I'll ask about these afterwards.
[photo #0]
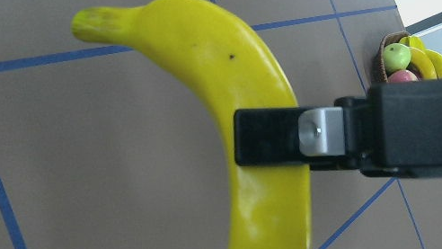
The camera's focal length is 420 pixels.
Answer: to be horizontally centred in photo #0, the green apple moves left.
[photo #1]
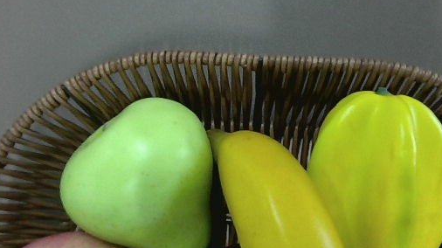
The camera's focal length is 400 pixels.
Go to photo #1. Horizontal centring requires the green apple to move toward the right.
